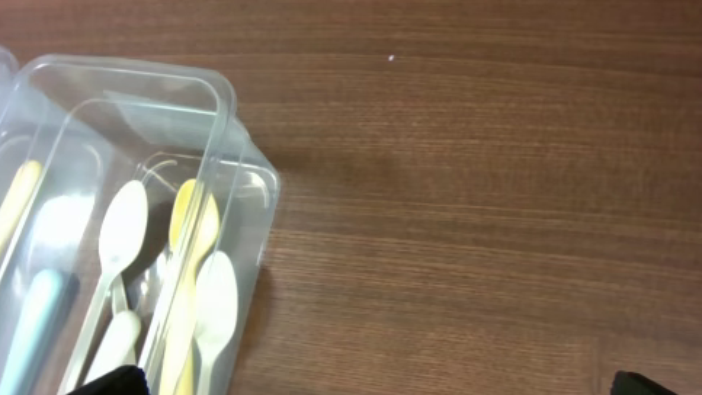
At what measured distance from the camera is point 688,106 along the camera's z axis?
10.96 inches

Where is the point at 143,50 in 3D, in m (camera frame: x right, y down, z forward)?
(-0.163, -0.116, 0.386)

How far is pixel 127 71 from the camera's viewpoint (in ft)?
0.825

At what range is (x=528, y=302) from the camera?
0.260 meters

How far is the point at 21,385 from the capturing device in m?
0.307

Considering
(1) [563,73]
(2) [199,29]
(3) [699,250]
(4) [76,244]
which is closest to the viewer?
(3) [699,250]

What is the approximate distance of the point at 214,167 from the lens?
0.235 metres

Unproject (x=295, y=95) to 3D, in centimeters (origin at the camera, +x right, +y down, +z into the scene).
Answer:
(-3.9, -7.2, 34.1)

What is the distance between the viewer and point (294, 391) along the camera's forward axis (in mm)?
272

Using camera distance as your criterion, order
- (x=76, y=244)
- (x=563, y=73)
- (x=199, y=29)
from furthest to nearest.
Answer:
(x=199, y=29), (x=76, y=244), (x=563, y=73)

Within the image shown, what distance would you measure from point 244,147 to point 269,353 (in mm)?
127

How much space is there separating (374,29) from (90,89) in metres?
0.188

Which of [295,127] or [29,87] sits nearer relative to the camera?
[29,87]

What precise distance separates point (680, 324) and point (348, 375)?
0.607 feet

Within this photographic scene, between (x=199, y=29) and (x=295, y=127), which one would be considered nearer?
(x=295, y=127)

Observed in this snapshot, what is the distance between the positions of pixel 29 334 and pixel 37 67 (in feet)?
0.568

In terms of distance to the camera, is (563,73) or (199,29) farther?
(199,29)

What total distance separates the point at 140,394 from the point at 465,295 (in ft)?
0.683

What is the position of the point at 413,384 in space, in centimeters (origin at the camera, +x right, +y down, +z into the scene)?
(3.5, 10.5, 25.9)

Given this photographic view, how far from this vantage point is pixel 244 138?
28.7 cm

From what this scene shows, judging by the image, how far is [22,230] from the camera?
34.7 cm

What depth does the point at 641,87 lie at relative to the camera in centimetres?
28.9

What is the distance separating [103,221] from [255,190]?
0.334ft
